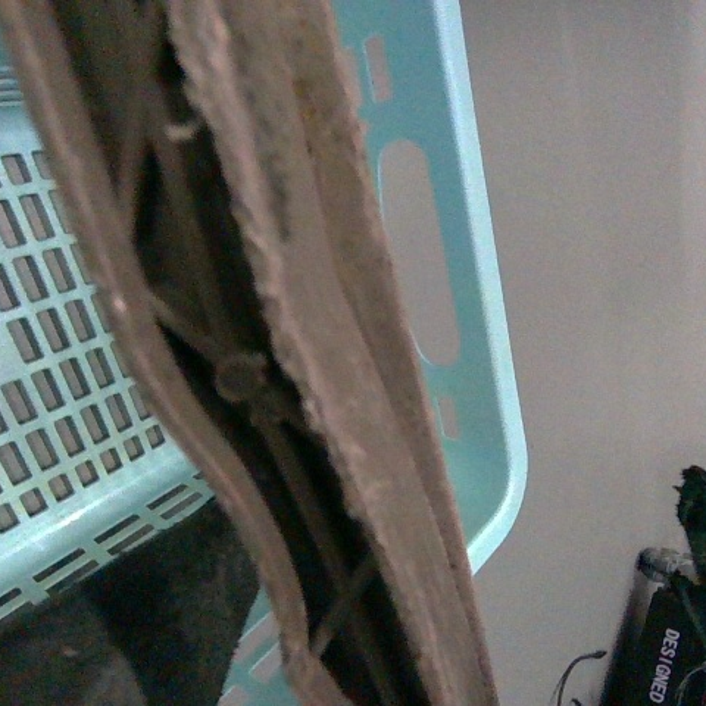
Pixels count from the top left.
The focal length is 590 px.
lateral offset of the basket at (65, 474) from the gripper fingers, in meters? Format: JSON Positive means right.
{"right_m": -0.194}
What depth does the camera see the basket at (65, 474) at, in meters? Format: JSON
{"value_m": 0.305}
